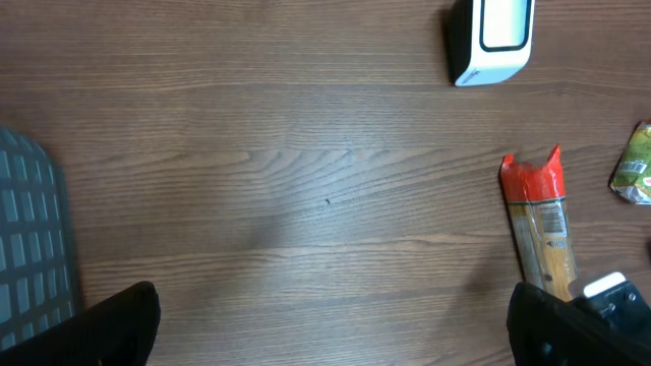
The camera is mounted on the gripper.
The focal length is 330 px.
**Measure the gap from the fingertips to the grey gridded plastic basket at 39,288. Report lengths in m. Round it. Answer in JSON.**
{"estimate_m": 0.32}

